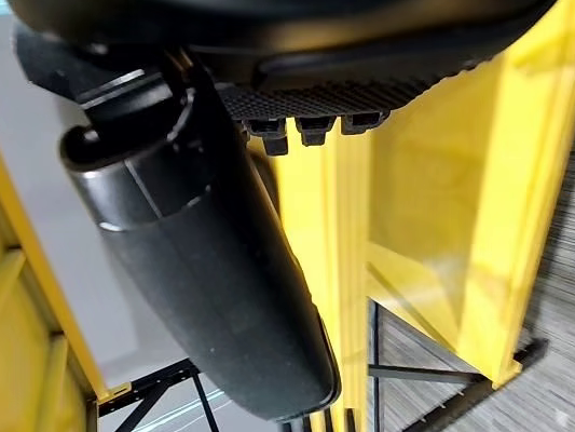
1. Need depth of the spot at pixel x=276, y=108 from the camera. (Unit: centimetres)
Close to 8 cm.
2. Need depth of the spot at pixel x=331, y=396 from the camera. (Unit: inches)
3 in.
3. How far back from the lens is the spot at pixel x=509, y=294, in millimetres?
Around 527 mm.
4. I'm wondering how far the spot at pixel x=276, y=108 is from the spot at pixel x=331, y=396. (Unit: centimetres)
Estimated: 8 cm.
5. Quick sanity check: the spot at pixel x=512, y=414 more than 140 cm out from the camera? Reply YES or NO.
NO.
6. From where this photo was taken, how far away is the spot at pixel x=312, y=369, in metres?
I'd say 0.08 m.
